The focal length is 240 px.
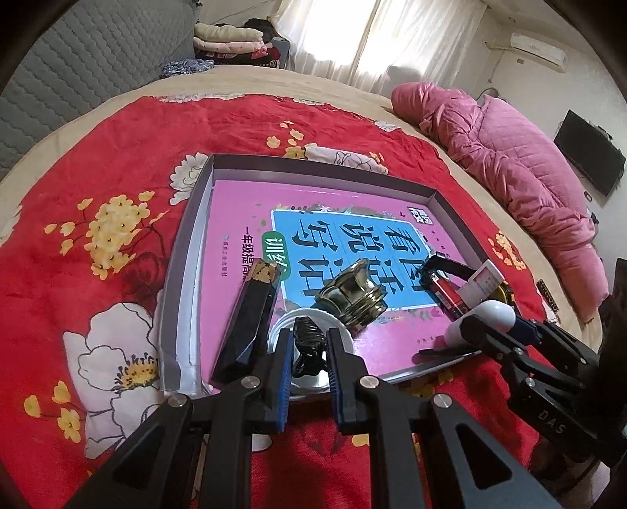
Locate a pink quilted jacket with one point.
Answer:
(509, 156)

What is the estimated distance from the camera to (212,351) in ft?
0.42

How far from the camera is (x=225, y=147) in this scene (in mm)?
272

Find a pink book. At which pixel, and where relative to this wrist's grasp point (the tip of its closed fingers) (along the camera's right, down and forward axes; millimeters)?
(243, 204), offset (-64, -101, 85)

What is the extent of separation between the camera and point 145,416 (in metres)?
0.08

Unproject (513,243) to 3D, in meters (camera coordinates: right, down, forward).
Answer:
(0.464, -0.069, 0.401)

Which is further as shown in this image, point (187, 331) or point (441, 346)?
point (441, 346)

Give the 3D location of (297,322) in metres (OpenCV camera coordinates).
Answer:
(-0.007, 0.027, 0.131)

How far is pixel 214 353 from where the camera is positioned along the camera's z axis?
12.7 cm

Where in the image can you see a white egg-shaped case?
(489, 317)

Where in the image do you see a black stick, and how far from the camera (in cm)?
(246,320), 12.4 cm

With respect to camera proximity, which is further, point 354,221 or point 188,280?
point 354,221

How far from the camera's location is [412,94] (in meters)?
0.76

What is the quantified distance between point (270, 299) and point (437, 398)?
102 millimetres

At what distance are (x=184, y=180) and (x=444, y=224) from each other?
0.33 m

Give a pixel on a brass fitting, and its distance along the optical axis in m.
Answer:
[348,294], 0.136 m

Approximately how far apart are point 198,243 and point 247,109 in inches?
14.29

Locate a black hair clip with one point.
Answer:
[309,340]

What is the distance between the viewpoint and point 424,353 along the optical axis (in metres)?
0.16

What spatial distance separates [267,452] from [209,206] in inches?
7.86

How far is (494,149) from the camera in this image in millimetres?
610

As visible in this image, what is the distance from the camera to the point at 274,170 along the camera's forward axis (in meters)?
0.24

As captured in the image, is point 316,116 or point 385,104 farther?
point 385,104
